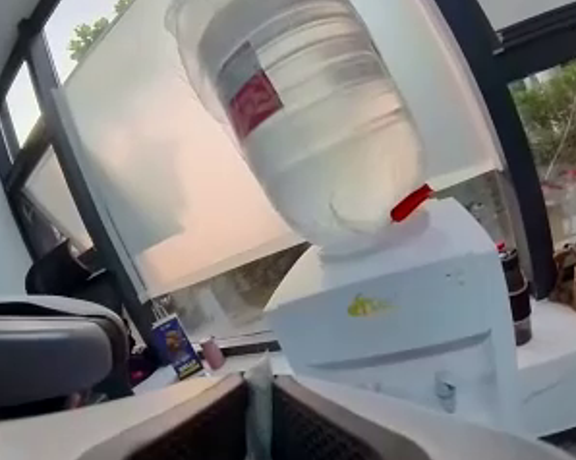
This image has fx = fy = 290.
Next: the spot at (211, 140) or the spot at (47, 325), which is closer to the camera? Tell me briefly.
Answer: The spot at (47, 325), I think.
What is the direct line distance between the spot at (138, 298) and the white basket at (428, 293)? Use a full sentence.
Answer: I can't tell, because I don't see any white basket.
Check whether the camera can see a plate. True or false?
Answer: false
Locate the dispenser with one point.
Answer: (397, 310)
